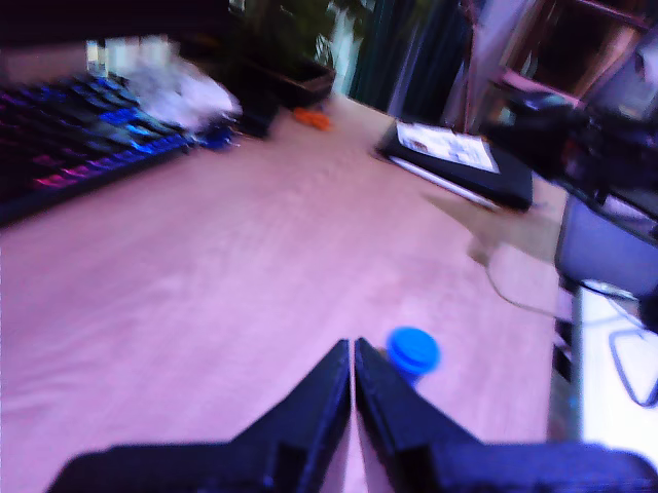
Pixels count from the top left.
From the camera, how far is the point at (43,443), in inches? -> approximately 9.3 in
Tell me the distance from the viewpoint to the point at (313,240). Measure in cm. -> approximately 43.3 cm
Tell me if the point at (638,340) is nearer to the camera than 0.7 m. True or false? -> true
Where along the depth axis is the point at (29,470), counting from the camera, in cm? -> approximately 22.4 cm
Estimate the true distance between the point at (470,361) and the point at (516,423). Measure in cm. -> approximately 5.5 cm
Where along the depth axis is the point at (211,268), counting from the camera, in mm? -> approximately 368 mm
